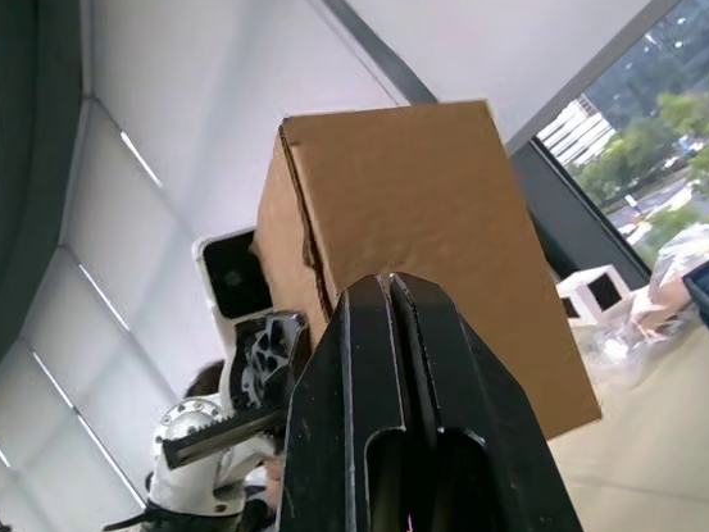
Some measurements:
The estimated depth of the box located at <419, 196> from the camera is 13 centimeters.
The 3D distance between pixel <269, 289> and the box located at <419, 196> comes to 13 centimeters.
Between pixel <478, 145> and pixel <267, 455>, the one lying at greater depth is pixel <267, 455>.
